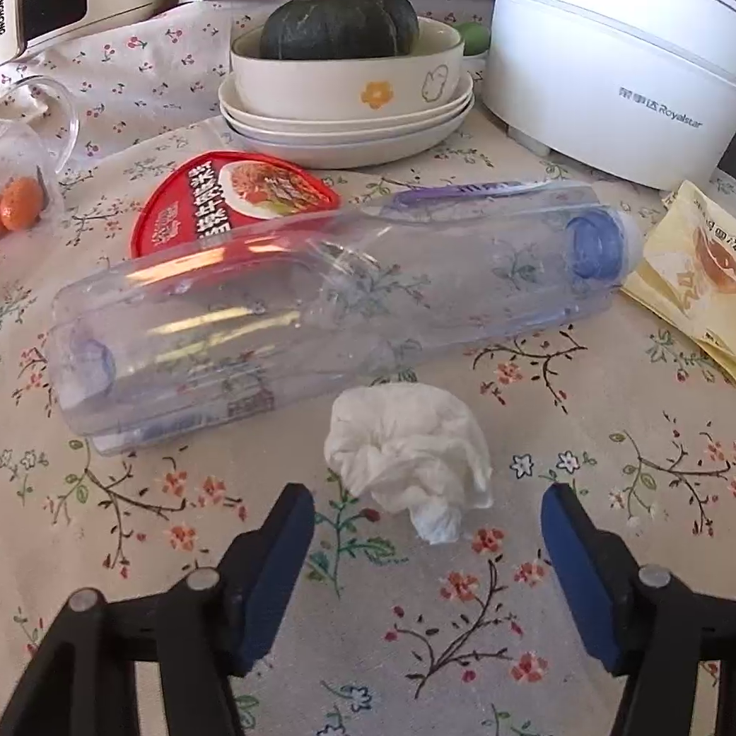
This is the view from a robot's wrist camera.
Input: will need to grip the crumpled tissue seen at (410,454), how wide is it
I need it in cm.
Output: 4 centimeters.
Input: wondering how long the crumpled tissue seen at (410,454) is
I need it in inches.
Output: 2 inches.
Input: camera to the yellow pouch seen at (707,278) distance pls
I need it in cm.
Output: 21 centimeters.
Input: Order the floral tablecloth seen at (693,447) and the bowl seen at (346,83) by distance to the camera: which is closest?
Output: The floral tablecloth.
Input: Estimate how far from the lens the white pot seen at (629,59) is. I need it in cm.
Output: 19 centimeters.
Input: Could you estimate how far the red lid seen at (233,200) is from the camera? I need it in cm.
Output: 17 centimeters.
